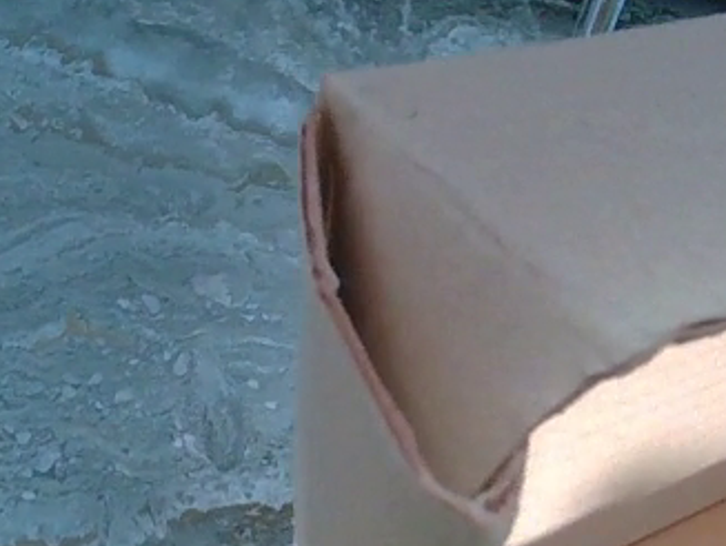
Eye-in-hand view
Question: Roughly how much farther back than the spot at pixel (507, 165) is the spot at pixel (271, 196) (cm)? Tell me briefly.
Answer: About 17 centimetres.

